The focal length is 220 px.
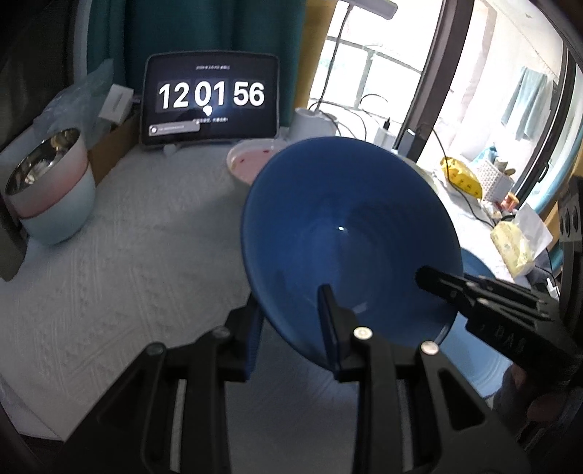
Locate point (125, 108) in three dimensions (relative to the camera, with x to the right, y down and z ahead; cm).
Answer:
(-23.1, -17.8, 21.1)

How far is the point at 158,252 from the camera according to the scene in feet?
0.641

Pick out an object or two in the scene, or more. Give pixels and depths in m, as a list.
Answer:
- white tablecloth [127,237]: 0.196 m
- tablet clock [211,98]: 0.312 m
- dark blue plate [346,233]: 0.199 m
- pink dish [248,160]: 0.273 m

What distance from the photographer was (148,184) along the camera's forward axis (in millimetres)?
258

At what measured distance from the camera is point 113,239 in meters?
0.190

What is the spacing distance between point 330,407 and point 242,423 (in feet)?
0.222

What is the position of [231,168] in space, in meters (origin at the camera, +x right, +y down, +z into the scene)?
(-0.060, -0.069, 0.218)

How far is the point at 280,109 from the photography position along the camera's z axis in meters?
0.406

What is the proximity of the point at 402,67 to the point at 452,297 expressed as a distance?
224.8 centimetres

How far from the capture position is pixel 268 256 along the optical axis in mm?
137

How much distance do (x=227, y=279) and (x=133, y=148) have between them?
32.1 cm

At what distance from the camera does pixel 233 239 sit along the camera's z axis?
229 mm

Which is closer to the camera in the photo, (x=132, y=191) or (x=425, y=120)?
(x=132, y=191)

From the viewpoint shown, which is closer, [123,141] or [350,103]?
[123,141]

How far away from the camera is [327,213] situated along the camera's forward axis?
0.192 m

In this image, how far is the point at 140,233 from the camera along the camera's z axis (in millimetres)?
204

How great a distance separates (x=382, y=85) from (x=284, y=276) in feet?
7.120
